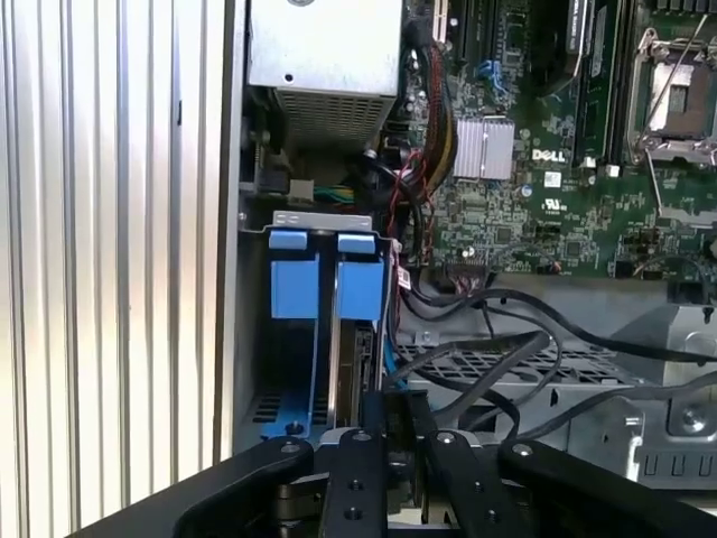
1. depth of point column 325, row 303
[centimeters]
22.1 cm
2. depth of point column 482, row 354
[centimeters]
33.7 cm
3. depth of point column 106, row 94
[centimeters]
32.8 cm
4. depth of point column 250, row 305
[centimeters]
23.3 cm
